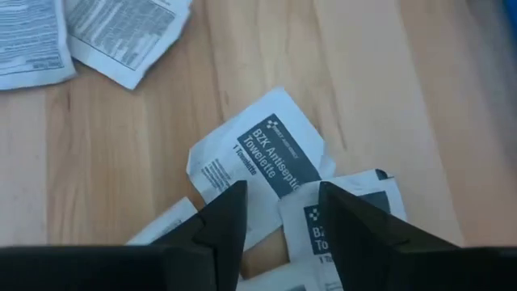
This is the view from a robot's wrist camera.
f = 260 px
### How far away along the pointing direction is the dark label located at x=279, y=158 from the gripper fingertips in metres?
0.011

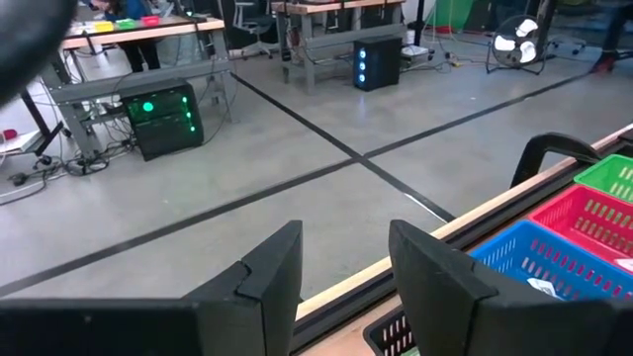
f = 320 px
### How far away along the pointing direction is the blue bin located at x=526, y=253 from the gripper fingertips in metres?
0.193

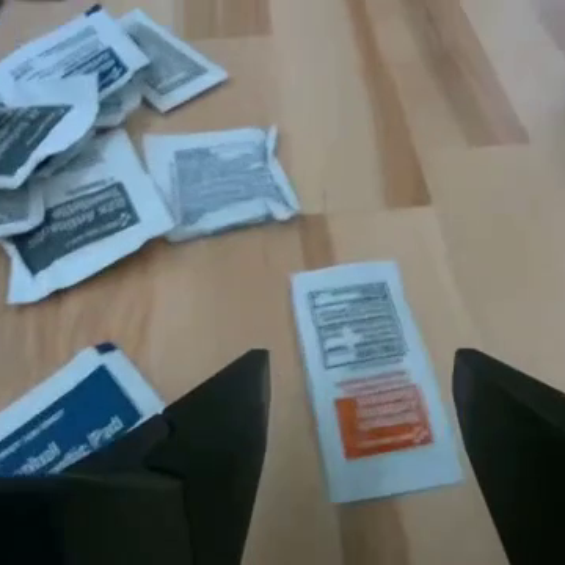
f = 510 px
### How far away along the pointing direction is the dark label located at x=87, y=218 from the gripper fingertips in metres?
0.052

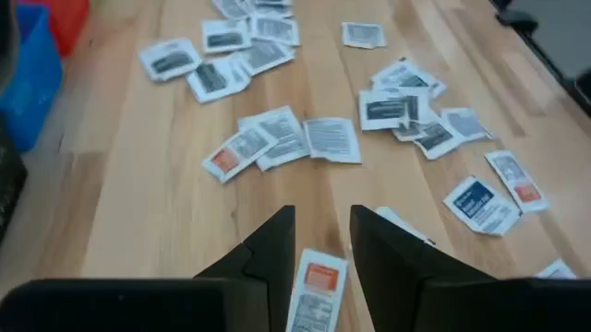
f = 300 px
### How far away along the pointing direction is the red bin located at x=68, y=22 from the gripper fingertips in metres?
0.208

